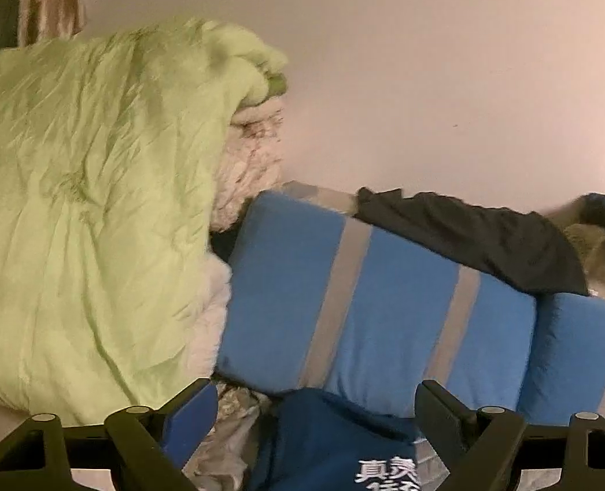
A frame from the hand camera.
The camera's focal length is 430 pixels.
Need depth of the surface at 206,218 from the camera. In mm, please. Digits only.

429

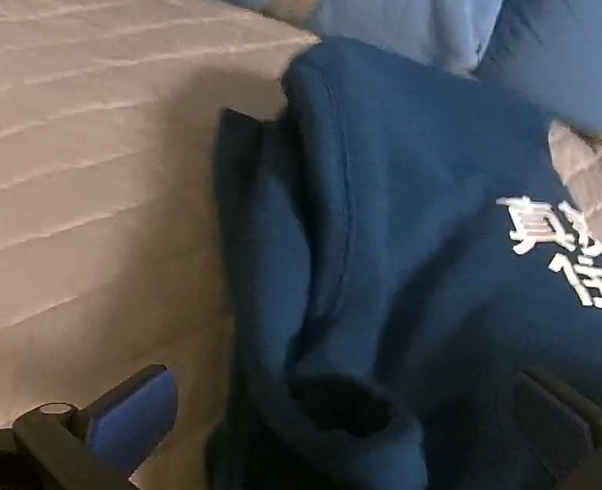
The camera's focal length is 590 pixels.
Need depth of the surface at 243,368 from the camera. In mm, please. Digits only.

246

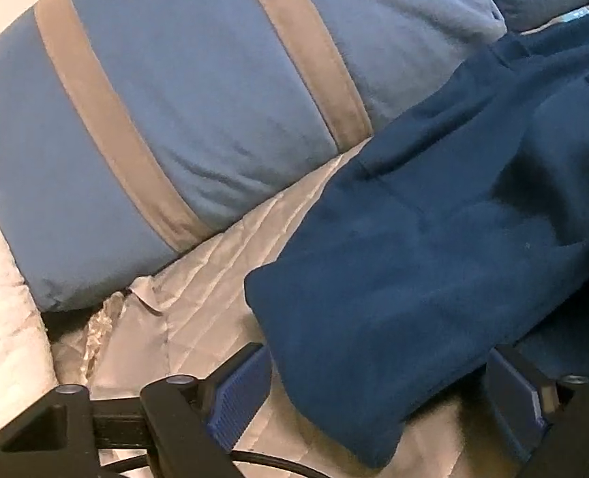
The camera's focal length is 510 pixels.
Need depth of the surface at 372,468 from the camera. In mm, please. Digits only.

226

